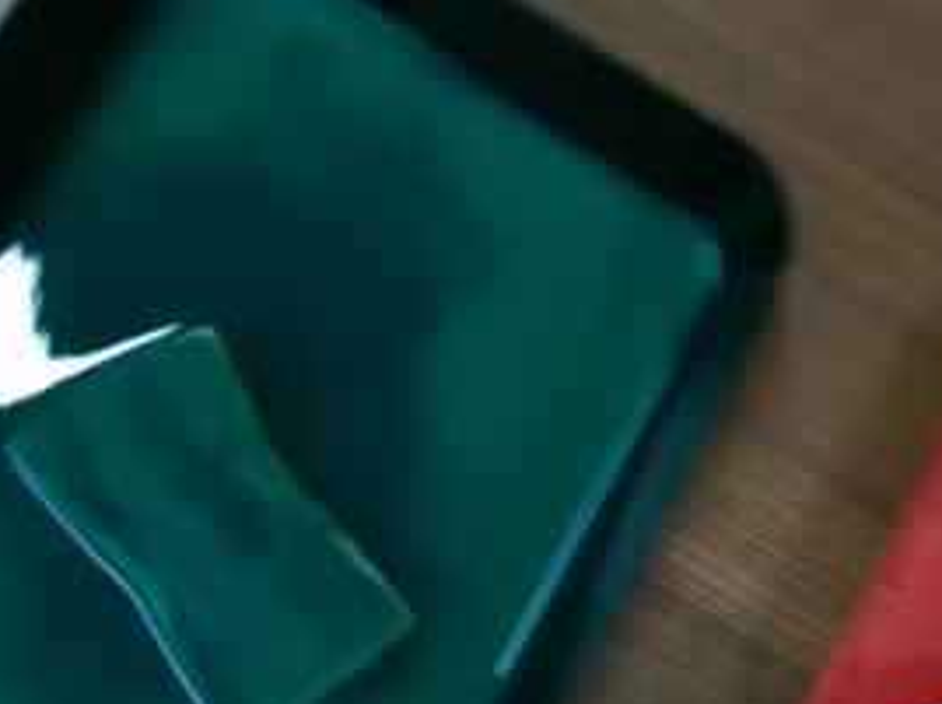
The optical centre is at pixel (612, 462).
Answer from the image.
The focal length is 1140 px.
Input: pos of the green sponge relative to cam, x right, y down, z forward, in inches
Output: -4.5, -0.1, 11.1
